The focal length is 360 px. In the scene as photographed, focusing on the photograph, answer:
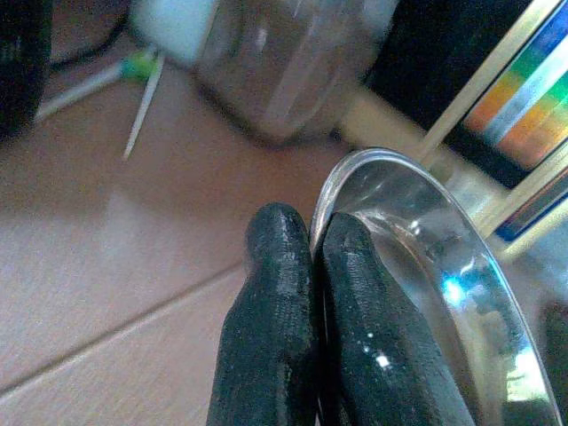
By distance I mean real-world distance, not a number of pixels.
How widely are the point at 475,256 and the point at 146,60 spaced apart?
28.4 cm

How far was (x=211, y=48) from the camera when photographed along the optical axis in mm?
292

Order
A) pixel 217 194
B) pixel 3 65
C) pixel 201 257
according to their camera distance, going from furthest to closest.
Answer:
1. pixel 217 194
2. pixel 201 257
3. pixel 3 65

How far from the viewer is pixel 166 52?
0.33 meters

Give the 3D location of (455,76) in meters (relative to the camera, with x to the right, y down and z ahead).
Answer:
(0.138, -0.112, 0.294)

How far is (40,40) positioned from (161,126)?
97mm

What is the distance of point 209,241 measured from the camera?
0.679 feet

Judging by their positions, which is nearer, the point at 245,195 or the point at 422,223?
the point at 422,223

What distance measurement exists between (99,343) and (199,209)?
0.322 ft

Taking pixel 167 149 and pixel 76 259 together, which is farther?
pixel 167 149

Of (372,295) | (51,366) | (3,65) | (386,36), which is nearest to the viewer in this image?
(372,295)

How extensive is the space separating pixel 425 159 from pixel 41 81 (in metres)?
0.29

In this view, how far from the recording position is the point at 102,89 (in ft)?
0.82

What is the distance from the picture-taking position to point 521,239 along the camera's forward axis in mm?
309

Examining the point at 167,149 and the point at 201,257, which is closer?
the point at 201,257

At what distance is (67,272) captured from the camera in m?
0.15

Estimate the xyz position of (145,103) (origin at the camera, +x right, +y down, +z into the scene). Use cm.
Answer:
(-10.4, -8.1, 26.5)

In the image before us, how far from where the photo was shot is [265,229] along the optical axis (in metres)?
0.08

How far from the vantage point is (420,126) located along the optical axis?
1.052 ft

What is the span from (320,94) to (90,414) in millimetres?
246

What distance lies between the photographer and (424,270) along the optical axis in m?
0.19

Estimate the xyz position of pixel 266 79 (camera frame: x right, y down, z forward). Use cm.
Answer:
(-1.5, -9.9, 26.9)

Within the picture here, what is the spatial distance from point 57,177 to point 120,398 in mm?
118
